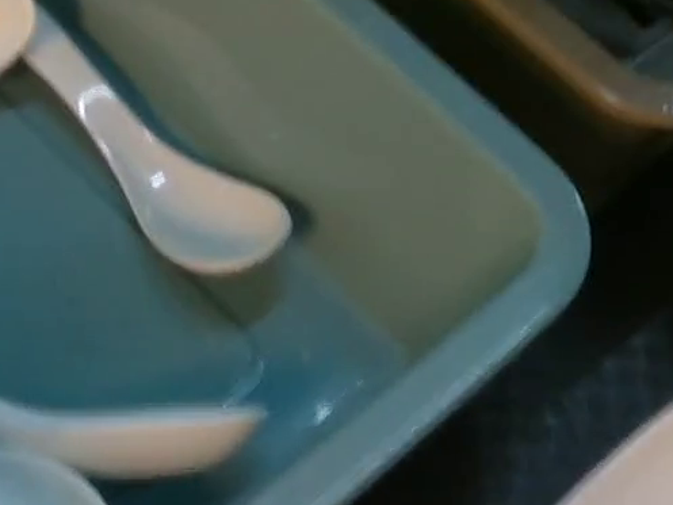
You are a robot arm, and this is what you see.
Operator: i need the depth for the spot at pixel (x=570, y=497)
Robot: 33.7 centimeters.
Operator: Distance between the spot at pixel (x=287, y=279) and the spot at pixel (x=85, y=322) please
Robot: 6.1 centimeters.
Operator: The spot at pixel (x=85, y=322) is how far from the camera?
Robot: 37.7 centimeters.
Operator: Tell me the distance between the spot at pixel (x=157, y=477) and the spot at pixel (x=570, y=497).
Robot: 11.3 centimeters.
Operator: What's the z-distance of the spot at pixel (x=270, y=368) from the camera?
Robot: 37.2 centimeters.
Operator: Give the depth of the spot at pixel (x=545, y=30) relative to the camera.
Robot: 33.7 centimeters.
